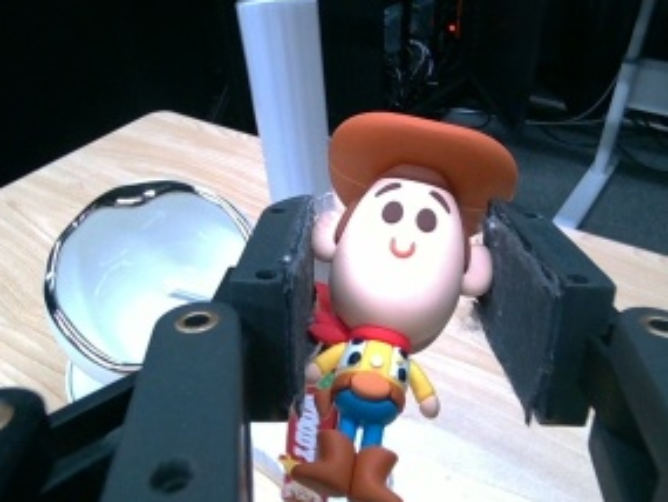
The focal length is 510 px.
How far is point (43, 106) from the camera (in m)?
1.000
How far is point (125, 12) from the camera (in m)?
1.083
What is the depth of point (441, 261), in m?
0.079
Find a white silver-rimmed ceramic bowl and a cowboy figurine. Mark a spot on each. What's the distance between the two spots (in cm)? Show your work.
White silver-rimmed ceramic bowl: pixel (146, 252), depth ≈ 35.2 cm
Cowboy figurine: pixel (423, 170), depth ≈ 9.4 cm
Difference in the image plane ≈ 16.1 cm
Depth difference = 35.2 - 9.4 = 25.8 cm
Total distance = sqrt(difference in the image plane^2 + depth difference^2) = sqrt(16.1^2 + 25.8^2) = 30.4 cm
